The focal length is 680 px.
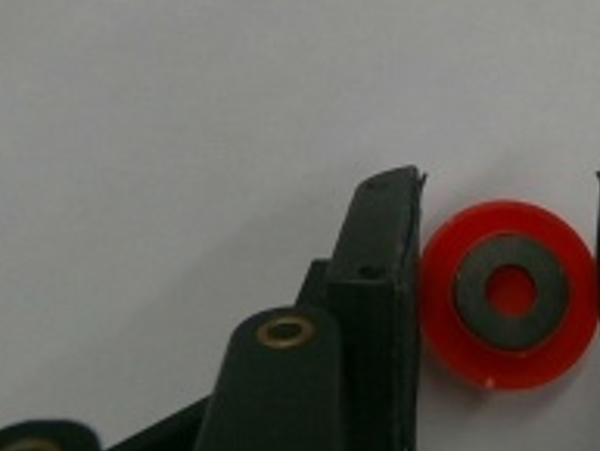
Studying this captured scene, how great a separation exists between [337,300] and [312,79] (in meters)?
0.070

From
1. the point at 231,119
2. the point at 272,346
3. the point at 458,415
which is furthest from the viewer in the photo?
the point at 231,119

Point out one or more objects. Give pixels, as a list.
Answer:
- small red ring [508,297]

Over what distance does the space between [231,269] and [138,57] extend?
0.048 m

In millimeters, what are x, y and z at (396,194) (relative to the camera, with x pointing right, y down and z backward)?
(13, -4, -92)

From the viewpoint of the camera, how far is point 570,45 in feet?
0.433

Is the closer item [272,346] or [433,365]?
[272,346]

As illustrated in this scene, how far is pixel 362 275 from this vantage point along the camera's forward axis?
7.5 cm

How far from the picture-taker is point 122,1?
0.473ft

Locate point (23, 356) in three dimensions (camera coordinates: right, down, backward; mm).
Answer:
(-43, 21, -120)

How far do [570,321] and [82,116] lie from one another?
0.096 meters

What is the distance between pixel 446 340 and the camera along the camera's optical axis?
0.088 meters

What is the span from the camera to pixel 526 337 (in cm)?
8.5

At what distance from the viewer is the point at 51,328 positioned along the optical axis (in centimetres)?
12.1

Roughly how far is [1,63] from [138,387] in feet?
0.227

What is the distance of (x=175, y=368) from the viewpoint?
0.117 metres

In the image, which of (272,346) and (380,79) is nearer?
(272,346)

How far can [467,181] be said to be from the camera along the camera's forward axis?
0.123m
